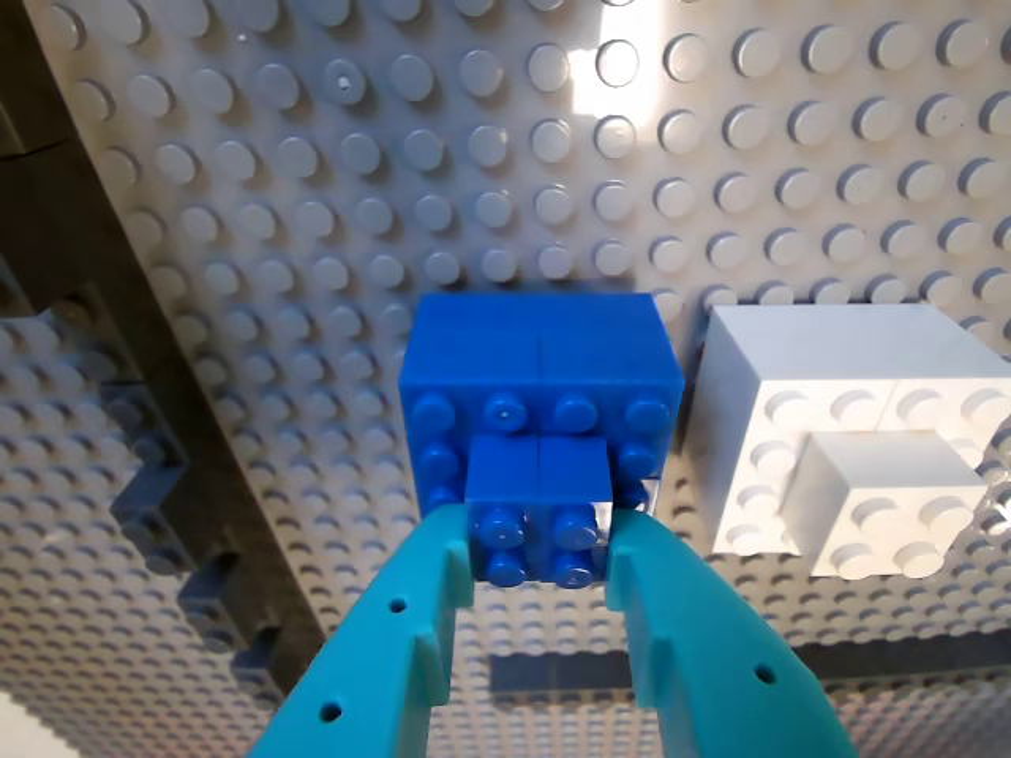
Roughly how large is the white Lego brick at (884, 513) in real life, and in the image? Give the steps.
Actual size ≈ 1.7 cm
Opposite edges: (884, 431), (884, 574)
Apparent size = 574 - 431 = 143 px
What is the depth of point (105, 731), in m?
0.17
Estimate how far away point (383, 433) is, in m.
0.09
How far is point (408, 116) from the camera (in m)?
0.06
